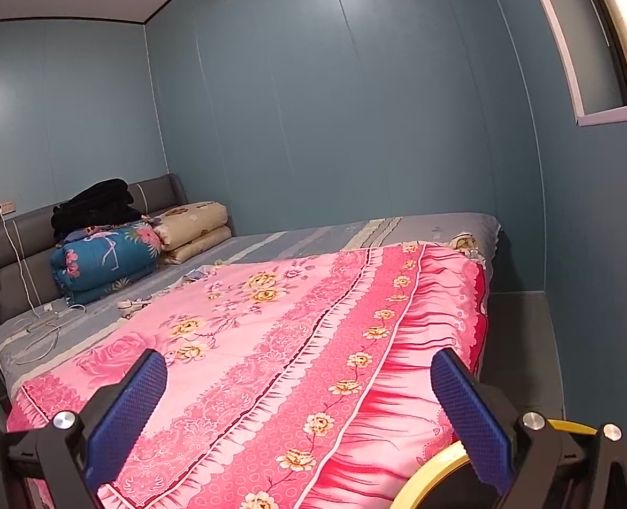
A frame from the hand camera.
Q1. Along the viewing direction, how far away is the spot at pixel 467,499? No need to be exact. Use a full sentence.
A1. The range from the camera to the spot at pixel 467,499 is 27 cm.

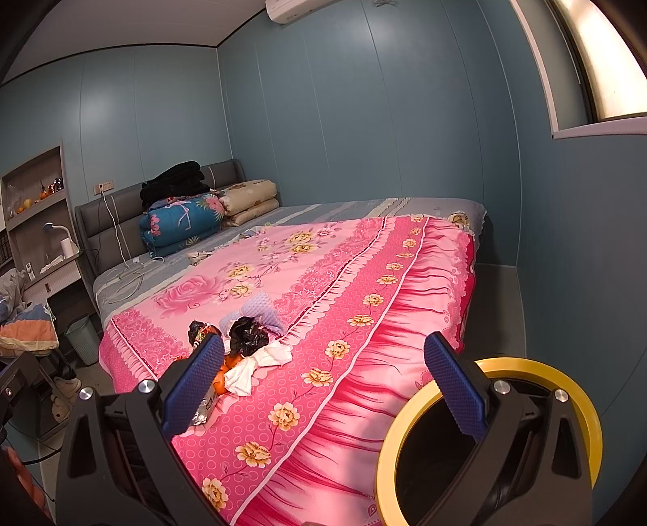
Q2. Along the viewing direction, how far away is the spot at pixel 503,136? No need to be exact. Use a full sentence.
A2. The range from the camera to the spot at pixel 503,136 is 112 cm.

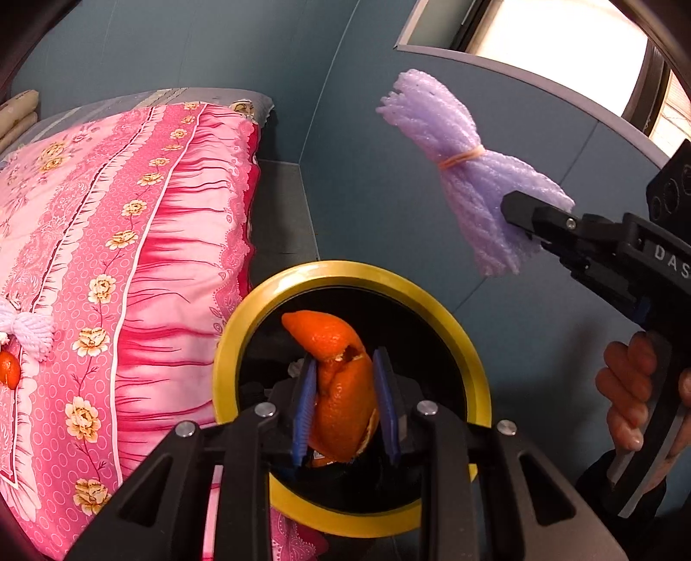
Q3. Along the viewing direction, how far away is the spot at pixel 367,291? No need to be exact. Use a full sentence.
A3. The range from the camera to the spot at pixel 367,291 is 31 cm.

